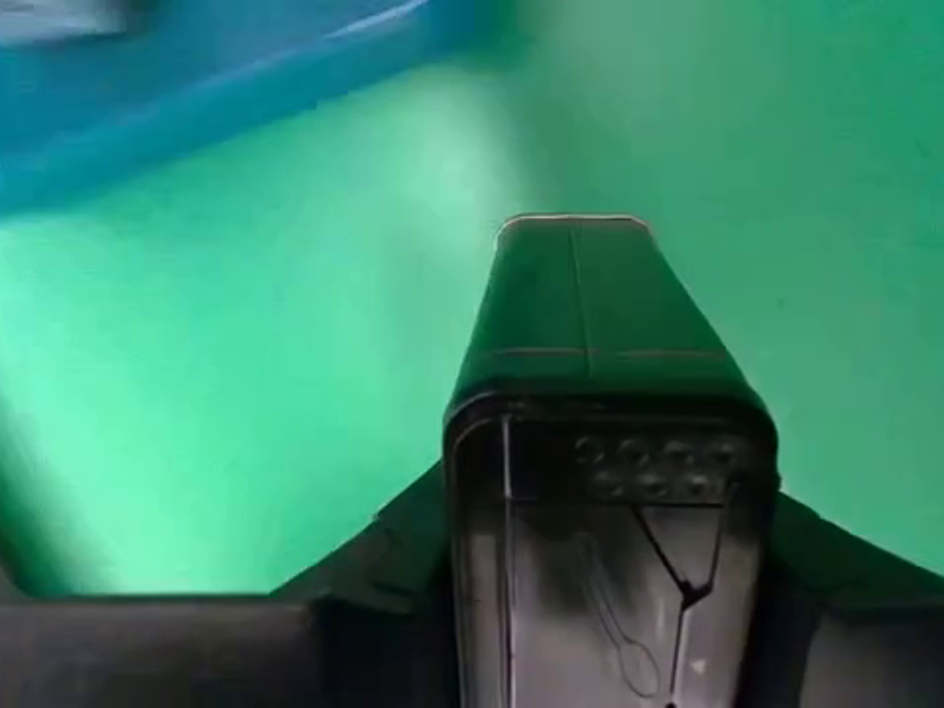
Report fingertip-to-dark tin at (608, 374) range.
Options: 5cm | 4cm
5cm
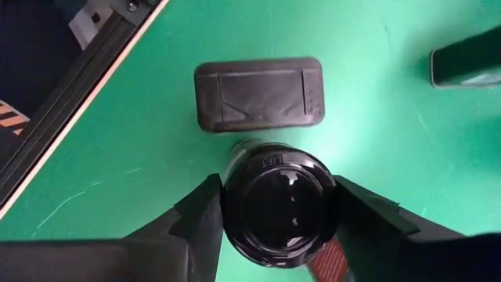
Report fingertip-to-dark round jar at (279, 201) range. (in cm) No need to be exact.
2cm
